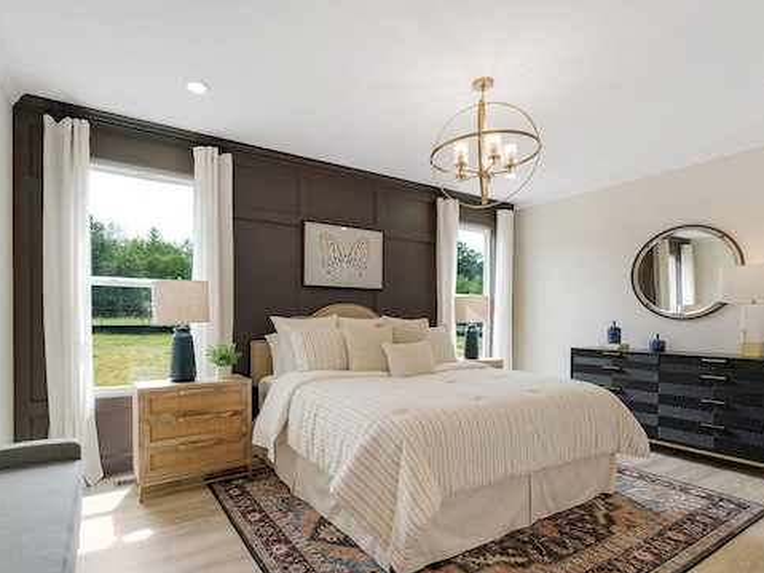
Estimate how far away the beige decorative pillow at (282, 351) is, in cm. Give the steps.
Endpoints: (276, 332), (284, 373)
Real span ~ 34.6 cm
Span in the image = sqrt((284 - 276)**2 + (373 - 332)**2) = 42 px
Focal length ~ 430 px
Distance from the camera = focal length * real span / span in the image = 430 * 34.6 / 42 = 354.2 cm
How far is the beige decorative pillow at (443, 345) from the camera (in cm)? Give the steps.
Endpoints: (435, 327), (448, 363)
Real span ~ 34.9 cm
Span in the image = sqrt((448 - 435)**2 + (363 - 327)**2) = 38 px
Distance from the camera = focal length * real span / span in the image = 430 * 34.9 / 38 = 394.9 cm
